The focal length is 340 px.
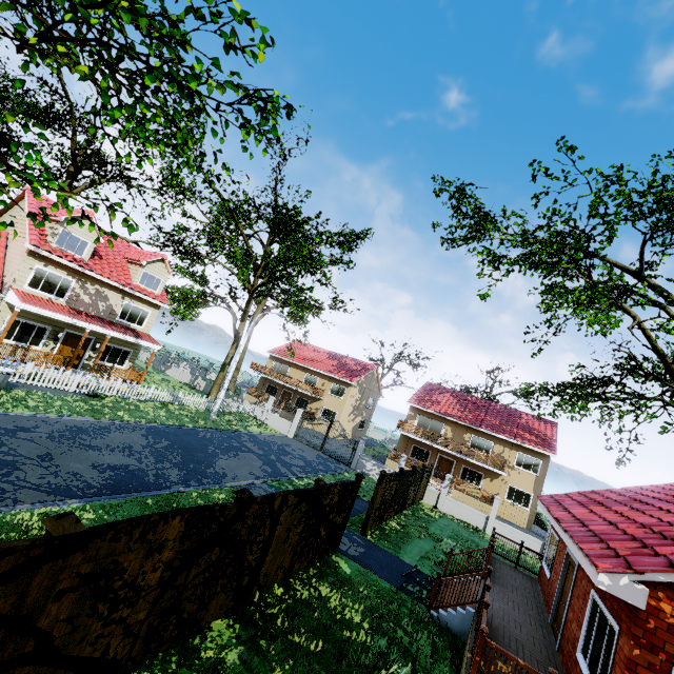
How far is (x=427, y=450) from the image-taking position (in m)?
33.8

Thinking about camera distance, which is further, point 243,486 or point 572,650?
point 243,486

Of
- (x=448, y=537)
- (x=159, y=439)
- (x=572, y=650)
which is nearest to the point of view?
(x=572, y=650)

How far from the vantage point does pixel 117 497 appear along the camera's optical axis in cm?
989

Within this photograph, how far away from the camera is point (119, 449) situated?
521 inches

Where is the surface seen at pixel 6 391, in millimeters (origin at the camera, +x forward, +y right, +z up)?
(14516, -14221, -2336)

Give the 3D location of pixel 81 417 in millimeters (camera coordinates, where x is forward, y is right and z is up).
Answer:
(15039, -11397, -3595)

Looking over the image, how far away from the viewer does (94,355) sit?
2172 cm

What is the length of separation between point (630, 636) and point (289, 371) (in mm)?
39678

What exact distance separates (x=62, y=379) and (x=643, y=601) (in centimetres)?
2277

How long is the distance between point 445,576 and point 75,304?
2360 centimetres

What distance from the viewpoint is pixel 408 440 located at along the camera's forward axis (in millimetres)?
34781

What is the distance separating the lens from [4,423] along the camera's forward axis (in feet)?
38.5

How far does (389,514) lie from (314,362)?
27.7m

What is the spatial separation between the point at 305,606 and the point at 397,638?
2311 millimetres

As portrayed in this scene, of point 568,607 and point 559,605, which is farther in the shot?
point 559,605

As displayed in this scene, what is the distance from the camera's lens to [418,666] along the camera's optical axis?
7309mm

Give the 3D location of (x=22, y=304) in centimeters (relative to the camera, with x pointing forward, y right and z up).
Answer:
(1656, -1545, 158)

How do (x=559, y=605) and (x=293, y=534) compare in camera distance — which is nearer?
(x=293, y=534)

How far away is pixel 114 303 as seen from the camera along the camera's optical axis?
72.1 ft

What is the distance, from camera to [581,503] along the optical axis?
11.1 m

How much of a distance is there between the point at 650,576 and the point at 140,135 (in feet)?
31.7

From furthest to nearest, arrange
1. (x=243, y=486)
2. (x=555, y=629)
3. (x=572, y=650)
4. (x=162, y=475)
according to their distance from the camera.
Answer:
1. (x=243, y=486)
2. (x=162, y=475)
3. (x=555, y=629)
4. (x=572, y=650)
